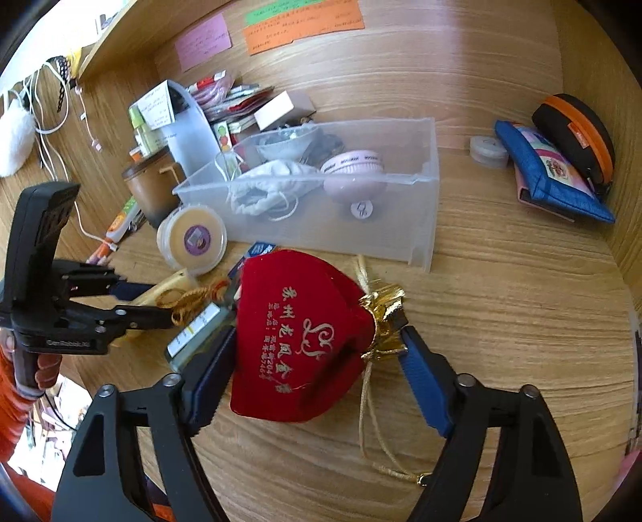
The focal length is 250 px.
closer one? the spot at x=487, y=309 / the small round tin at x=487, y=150 That would be the spot at x=487, y=309.
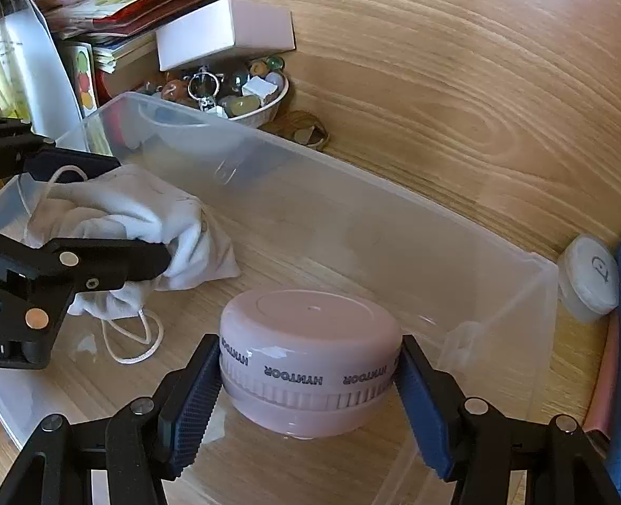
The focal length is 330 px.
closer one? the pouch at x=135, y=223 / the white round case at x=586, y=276 That would be the pouch.
